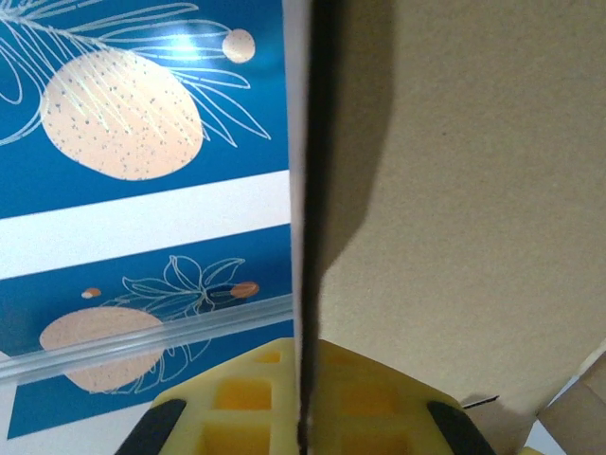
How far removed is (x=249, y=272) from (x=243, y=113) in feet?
1.17

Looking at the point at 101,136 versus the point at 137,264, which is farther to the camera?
the point at 137,264

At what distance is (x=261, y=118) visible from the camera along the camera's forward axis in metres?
0.47

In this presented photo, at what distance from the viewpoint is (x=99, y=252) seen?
0.58 meters

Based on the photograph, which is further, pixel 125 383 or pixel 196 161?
pixel 125 383

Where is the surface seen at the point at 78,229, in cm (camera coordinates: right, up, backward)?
(-32.3, -0.3, -53.4)

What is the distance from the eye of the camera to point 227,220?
1.975 ft

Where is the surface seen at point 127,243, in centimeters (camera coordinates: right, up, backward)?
(-27.2, -2.4, -58.0)

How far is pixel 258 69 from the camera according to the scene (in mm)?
422

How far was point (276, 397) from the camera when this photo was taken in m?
0.07

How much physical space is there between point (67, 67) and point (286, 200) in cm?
33.6

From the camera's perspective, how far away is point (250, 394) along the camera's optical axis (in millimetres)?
72

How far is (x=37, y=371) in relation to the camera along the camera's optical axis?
2.463 feet

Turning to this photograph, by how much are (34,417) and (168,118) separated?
663 millimetres

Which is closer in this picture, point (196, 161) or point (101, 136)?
point (101, 136)

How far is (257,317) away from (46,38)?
62.7 cm

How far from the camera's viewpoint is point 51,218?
0.51 metres
